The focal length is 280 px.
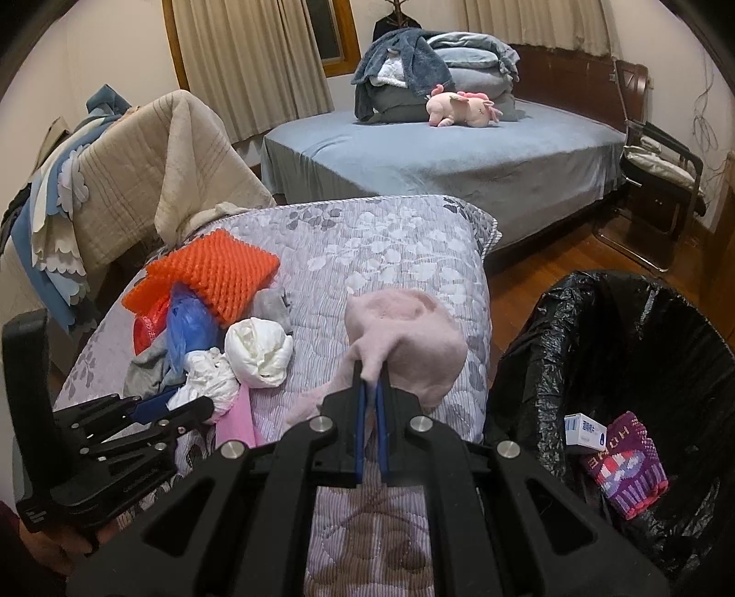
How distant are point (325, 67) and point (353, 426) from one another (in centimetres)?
289.9

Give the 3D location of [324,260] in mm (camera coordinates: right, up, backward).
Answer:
(-51, 47, -316)

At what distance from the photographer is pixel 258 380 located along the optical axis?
184mm

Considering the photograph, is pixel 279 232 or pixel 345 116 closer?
pixel 279 232

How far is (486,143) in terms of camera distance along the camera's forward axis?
2.281ft

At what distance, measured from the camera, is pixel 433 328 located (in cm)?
14.2

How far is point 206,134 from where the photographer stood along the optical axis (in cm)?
43.7

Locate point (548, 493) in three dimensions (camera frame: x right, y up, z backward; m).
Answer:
(0.045, -0.048, -0.047)

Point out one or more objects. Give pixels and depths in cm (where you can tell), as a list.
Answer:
- pink plush (464, 107): 87.3 cm
- small white box (585, 429)
- pink sock (408, 340): 13.0 cm
- black bag (611, 348)
- chair (662, 169)

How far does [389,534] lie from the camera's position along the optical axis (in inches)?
4.66

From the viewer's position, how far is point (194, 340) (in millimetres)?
193

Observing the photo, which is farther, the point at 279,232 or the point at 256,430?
the point at 279,232

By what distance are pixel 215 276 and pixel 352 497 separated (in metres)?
0.201

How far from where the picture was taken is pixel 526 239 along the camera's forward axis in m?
0.871

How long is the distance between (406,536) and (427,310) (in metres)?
0.133

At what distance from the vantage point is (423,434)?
73 millimetres

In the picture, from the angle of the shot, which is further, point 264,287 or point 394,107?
point 394,107

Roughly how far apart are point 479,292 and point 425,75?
123.7 centimetres
